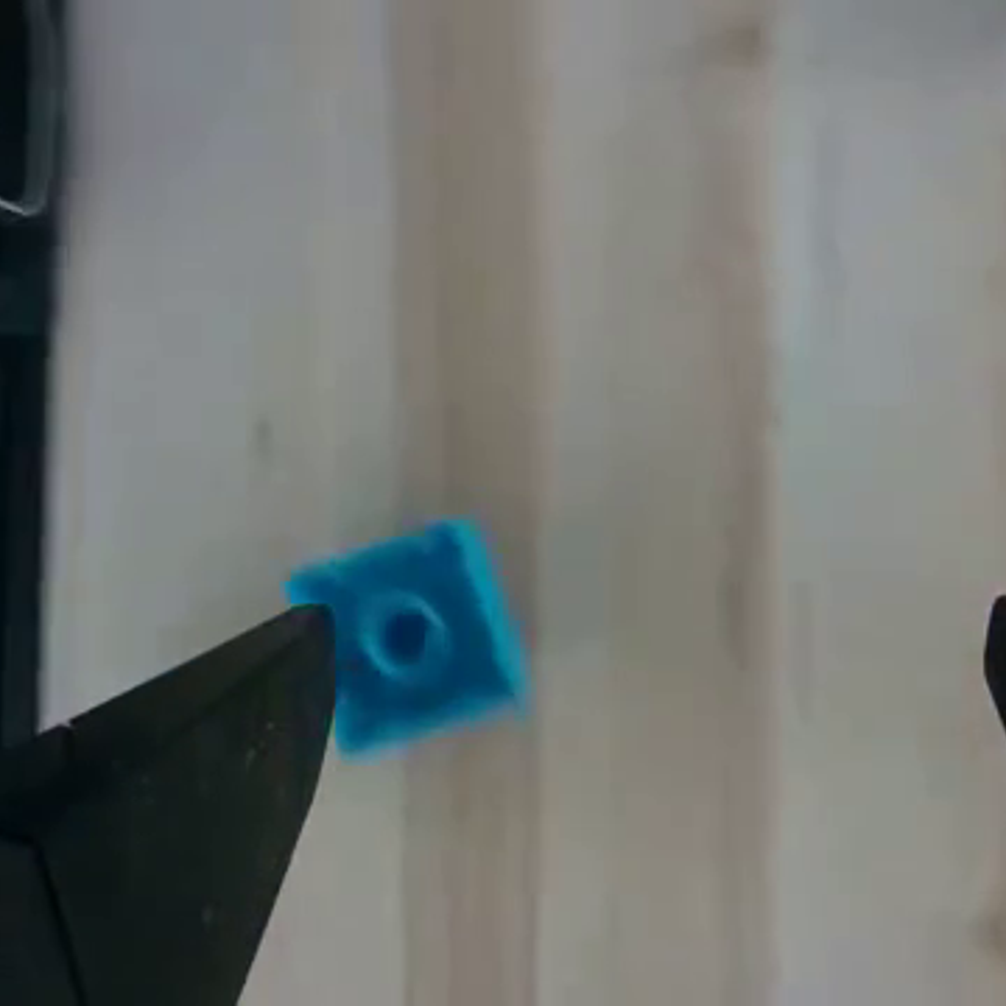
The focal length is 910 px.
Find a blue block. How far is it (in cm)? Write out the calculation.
Position in the image: (431, 669)
Edges: (379, 542), (441, 727)
Size in pixels = √((441 - 379)² + (727 - 542)²) = 195 px
Real size ≈ 3.2 cm
Depth = focal length · real size / size in pixels = 910 · 3.2 / 195 = 14.9 cm
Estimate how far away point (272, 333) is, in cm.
17.6
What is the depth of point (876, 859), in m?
0.166
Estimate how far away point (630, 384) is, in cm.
17.3
